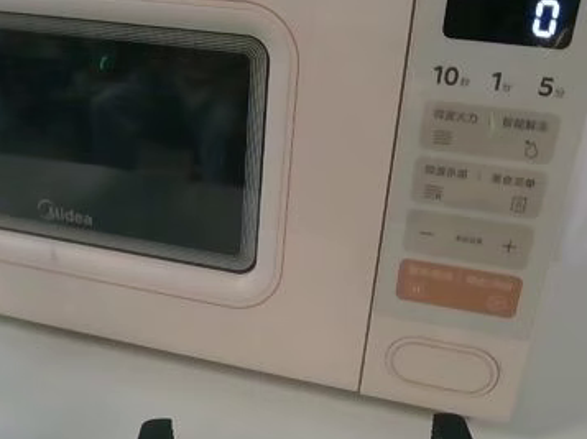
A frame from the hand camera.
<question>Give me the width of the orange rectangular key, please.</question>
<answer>About 22 mm, judging by the image.</answer>
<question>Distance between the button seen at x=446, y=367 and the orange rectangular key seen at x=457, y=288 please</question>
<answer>Straight line: 47 mm.</answer>
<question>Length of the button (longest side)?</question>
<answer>59 mm.</answer>
